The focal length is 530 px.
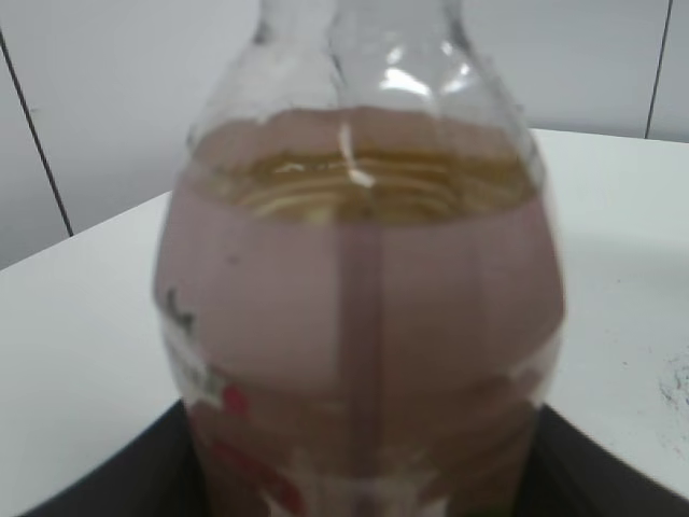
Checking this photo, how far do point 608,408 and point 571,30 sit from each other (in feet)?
1.51

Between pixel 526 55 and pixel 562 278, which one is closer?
pixel 562 278

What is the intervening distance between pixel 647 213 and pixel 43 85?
532 millimetres

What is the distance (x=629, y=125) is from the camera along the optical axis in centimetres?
60.0

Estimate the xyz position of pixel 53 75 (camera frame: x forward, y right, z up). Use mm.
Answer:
(488, -266, 151)

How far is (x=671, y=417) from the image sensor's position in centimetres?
25.3

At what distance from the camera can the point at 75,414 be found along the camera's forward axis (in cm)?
26.3

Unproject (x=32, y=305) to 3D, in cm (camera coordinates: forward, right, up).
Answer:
(34.6, -20.2, -4.2)

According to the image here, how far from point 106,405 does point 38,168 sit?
1.061ft

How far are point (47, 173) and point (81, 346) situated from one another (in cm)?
27.4

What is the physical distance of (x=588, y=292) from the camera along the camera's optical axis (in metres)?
0.34

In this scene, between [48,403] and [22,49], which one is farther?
[22,49]

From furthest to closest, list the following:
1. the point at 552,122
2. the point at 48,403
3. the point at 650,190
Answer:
the point at 552,122 → the point at 650,190 → the point at 48,403

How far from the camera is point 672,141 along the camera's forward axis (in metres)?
0.58

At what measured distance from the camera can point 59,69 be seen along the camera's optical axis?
49.2cm

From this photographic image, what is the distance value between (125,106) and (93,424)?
0.38m

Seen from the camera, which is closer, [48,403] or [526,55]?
[48,403]

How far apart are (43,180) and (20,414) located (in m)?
0.31

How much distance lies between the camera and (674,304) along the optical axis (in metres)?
0.33

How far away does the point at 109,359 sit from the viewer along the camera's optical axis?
0.30 meters

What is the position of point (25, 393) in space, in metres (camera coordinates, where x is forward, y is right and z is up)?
(0.275, -0.165, -0.079)

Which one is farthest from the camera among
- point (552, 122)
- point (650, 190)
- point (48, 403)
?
point (552, 122)

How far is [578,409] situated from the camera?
10.29 inches
